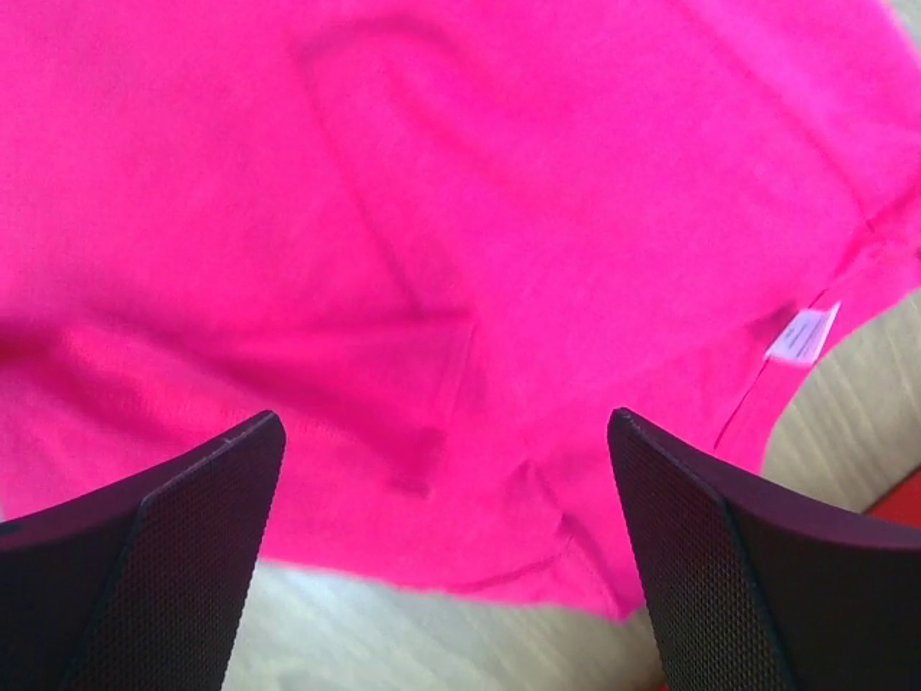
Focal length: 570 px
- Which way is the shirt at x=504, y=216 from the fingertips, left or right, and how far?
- Roughly 2.2 centimetres right for the shirt at x=504, y=216.
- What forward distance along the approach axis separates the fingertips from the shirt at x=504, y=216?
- It's 9.4 centimetres.
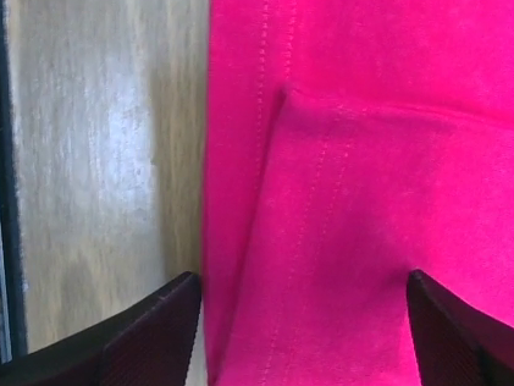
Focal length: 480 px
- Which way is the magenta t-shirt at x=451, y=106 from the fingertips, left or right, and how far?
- Roughly 4.5 centimetres right for the magenta t-shirt at x=451, y=106.
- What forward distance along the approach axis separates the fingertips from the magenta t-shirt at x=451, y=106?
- It's 3.4 centimetres.
